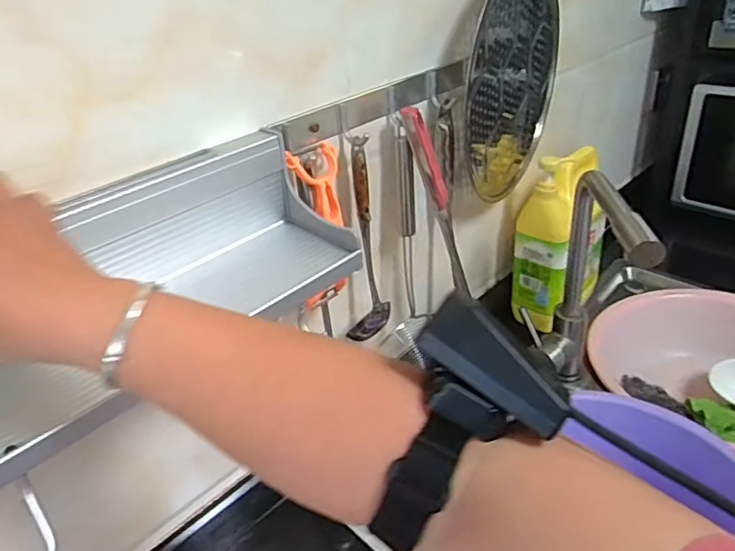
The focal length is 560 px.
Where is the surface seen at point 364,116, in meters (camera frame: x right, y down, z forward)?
(-0.004, -0.182, 0.626)

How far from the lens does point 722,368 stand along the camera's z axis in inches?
37.31

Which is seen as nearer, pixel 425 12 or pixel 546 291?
pixel 425 12

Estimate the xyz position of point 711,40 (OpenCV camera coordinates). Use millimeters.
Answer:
(619, -429, 1036)

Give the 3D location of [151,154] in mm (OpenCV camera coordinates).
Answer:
(-173, -97, 428)

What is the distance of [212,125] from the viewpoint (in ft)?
1.504

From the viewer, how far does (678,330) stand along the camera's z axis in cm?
98.6

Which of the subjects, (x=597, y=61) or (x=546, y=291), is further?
(x=597, y=61)

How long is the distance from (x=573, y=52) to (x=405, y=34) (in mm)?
580

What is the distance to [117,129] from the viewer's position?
15.77 inches

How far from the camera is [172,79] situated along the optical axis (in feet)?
1.370

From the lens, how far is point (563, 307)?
2.747 ft

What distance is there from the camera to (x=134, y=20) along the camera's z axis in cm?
38.2

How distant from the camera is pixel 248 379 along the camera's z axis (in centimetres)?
27.3

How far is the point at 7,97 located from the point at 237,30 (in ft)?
0.641

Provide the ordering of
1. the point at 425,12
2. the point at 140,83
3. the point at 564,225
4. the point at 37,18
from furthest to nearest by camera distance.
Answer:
the point at 564,225 → the point at 425,12 → the point at 140,83 → the point at 37,18

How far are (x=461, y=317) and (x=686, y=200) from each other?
1.147 meters

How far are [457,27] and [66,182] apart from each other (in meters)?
0.495

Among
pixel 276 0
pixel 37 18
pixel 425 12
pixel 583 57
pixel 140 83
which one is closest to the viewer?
pixel 37 18

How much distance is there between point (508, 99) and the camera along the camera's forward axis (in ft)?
2.492

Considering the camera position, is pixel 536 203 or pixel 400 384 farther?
pixel 536 203

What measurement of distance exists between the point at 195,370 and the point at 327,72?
0.371 m

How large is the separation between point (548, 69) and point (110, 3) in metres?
0.669
